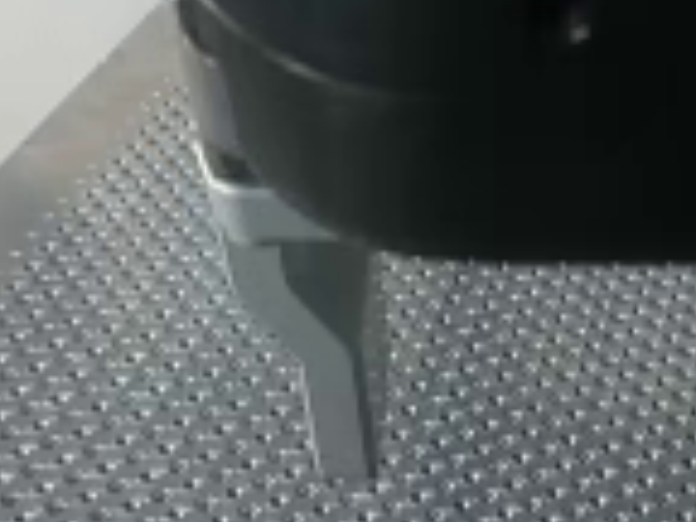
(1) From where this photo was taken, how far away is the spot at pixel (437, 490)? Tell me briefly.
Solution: The depth of the spot at pixel (437, 490) is 664mm.
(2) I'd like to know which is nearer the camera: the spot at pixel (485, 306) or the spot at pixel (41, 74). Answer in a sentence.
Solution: For the spot at pixel (485, 306) versus the spot at pixel (41, 74), closer to the camera is the spot at pixel (485, 306).
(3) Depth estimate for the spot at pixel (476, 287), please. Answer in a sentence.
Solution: The z-distance from the camera to the spot at pixel (476, 287) is 805mm.
